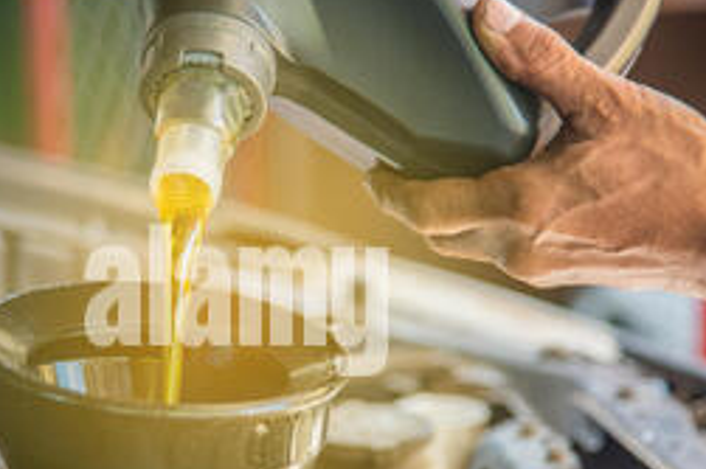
The stream of oil lies at roughly 73.9 centimetres from the camera.
